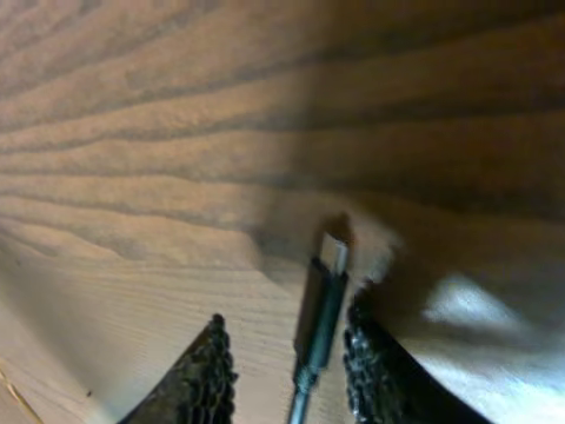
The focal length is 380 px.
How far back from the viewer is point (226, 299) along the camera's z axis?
12.6 cm

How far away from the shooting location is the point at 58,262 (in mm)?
202

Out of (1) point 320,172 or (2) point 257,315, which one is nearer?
(1) point 320,172

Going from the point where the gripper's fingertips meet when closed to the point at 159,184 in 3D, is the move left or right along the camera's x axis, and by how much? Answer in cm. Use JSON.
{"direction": "left", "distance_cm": 3.5}

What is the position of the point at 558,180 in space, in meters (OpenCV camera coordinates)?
(0.042, -0.005, 0.058)

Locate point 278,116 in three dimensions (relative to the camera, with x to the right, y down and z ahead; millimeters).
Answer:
(-1, -20, 80)

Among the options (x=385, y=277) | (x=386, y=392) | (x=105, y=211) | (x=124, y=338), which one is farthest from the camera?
(x=124, y=338)

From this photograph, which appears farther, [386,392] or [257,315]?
[257,315]

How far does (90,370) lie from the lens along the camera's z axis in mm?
284

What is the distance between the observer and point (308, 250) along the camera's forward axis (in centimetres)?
9.4

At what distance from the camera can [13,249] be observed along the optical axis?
0.24 metres

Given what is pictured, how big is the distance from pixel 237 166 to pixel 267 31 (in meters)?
0.03

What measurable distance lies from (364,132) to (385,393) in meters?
0.05

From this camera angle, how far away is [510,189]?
62 millimetres

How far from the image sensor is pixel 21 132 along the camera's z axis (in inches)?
5.92

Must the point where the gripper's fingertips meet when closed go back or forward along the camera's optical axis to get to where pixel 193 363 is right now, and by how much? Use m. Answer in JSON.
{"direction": "back", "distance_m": 0.026}

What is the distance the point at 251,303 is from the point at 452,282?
0.207 ft

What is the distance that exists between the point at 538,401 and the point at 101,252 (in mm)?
158

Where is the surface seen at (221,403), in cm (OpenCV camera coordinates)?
(-1.4, 4.3, 8.6)

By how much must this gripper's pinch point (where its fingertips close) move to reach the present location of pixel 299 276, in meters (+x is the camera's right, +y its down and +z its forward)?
(0.006, -0.017, 0.006)

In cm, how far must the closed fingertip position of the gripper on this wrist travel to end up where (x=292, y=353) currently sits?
2.9

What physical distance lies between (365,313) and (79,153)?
0.362ft

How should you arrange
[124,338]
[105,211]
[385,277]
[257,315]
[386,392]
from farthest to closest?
[124,338] → [105,211] → [257,315] → [385,277] → [386,392]

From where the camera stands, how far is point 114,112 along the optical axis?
11.0cm

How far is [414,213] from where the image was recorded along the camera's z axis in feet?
0.24

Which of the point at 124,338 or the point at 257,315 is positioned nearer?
the point at 257,315

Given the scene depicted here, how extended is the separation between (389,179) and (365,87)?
0.02 m
